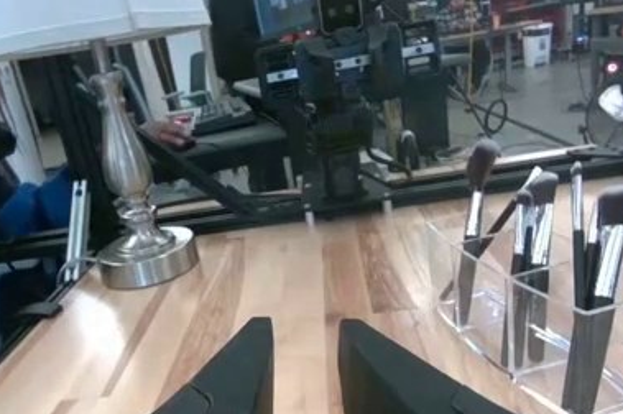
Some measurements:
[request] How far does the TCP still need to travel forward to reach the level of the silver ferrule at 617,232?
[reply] around 0.202 meters
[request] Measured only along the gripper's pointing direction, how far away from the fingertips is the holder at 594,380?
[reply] around 0.166 meters
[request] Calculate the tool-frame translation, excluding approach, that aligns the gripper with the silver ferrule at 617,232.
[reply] 0.204 meters right and 0.049 meters down
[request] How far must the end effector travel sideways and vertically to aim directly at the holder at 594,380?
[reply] 0.187 meters right and 0.128 meters down
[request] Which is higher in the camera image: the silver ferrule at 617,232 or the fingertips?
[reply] the silver ferrule at 617,232
